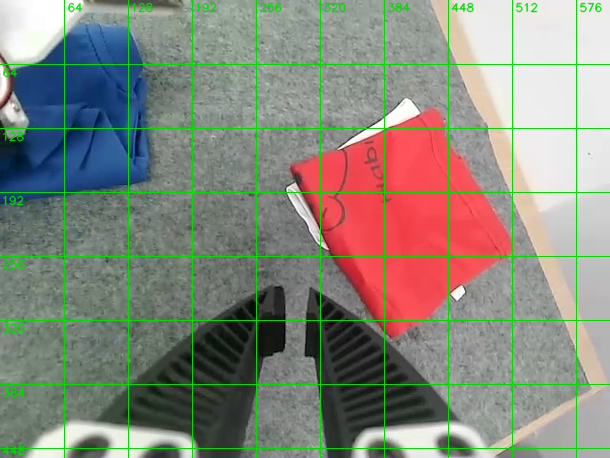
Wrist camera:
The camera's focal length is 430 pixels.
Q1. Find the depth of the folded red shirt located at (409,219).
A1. roughly 34.6 cm

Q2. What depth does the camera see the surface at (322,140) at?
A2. roughly 37.7 cm

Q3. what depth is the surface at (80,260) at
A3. roughly 26.0 cm

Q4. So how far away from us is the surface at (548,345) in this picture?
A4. roughly 41.9 cm

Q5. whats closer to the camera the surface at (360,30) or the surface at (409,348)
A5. the surface at (409,348)

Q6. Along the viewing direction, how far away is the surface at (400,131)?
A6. roughly 37.5 cm

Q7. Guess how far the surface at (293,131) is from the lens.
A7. roughly 36.6 cm

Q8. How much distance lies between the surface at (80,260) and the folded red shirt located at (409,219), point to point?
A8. roughly 23.6 cm

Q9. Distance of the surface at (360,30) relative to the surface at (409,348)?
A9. roughly 32.5 cm

